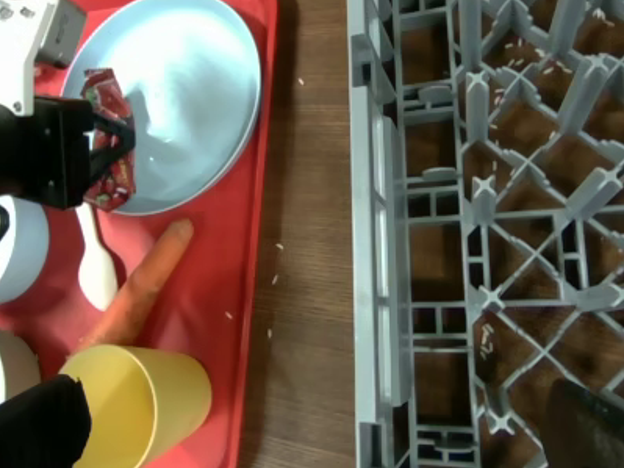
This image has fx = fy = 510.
Input: Once the photo is flipped top to bottom, which side of the frame holds the red tray located at (191, 327), left or right?
A) right
B) left
Output: B) left
Input: Which side of the image has the red tray located at (191, 327) in it, left or right?
A) right
B) left
Output: B) left
